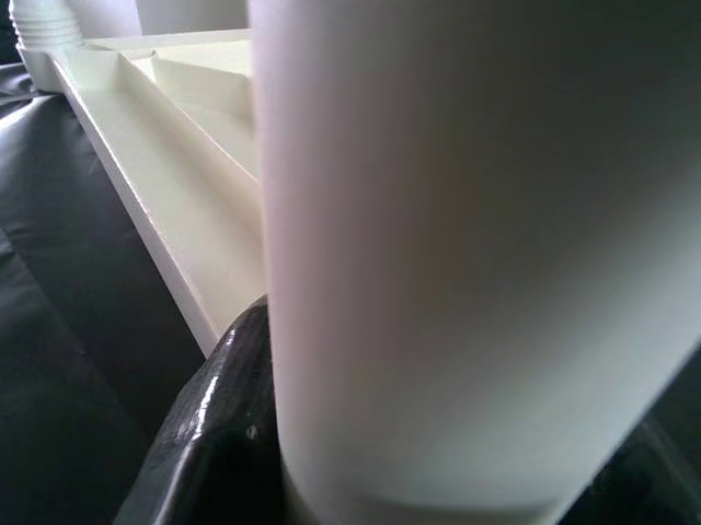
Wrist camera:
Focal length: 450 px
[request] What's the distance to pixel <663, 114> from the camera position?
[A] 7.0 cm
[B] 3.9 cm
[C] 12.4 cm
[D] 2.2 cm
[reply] [B] 3.9 cm
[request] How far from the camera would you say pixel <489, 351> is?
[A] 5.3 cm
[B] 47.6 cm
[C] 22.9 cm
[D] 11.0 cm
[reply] [A] 5.3 cm
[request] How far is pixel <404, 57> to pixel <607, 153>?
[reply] 2.1 cm.
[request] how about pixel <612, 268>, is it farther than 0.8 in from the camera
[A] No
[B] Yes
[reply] [B] Yes
